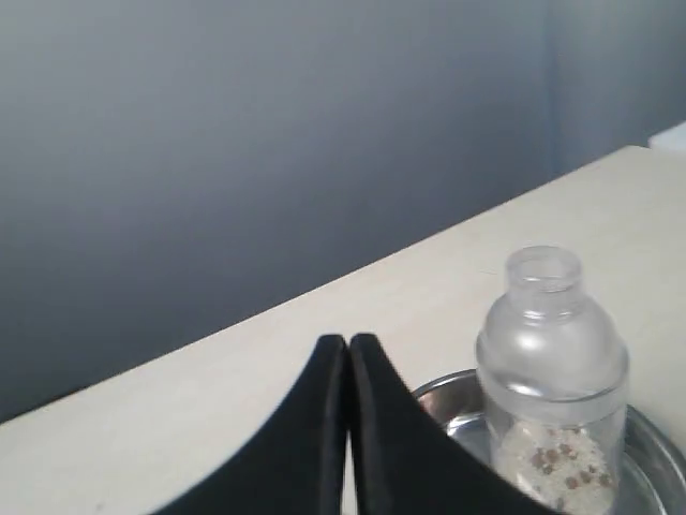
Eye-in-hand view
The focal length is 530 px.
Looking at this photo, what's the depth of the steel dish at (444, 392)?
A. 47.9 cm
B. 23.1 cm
A
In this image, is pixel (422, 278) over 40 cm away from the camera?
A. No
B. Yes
B
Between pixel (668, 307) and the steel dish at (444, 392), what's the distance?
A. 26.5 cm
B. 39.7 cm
A
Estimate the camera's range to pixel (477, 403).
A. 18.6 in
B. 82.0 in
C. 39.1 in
A
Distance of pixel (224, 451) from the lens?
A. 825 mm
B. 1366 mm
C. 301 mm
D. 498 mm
D
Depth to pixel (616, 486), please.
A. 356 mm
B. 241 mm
A
